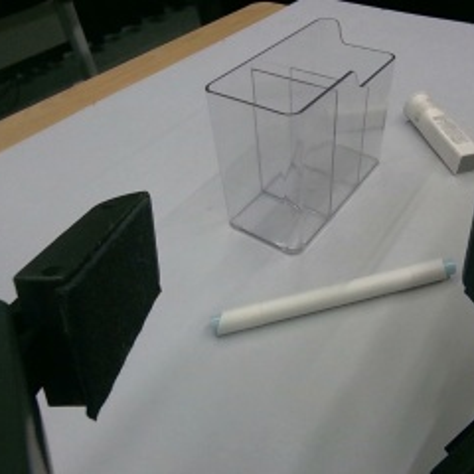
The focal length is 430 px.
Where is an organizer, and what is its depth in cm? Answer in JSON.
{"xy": [287, 143], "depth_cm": 22.2}
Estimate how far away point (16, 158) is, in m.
0.375
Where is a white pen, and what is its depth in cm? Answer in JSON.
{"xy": [249, 316], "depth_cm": 23.9}
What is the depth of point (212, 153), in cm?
37.0
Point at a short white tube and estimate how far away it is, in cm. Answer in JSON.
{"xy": [459, 153], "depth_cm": 32.2}
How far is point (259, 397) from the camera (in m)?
0.216
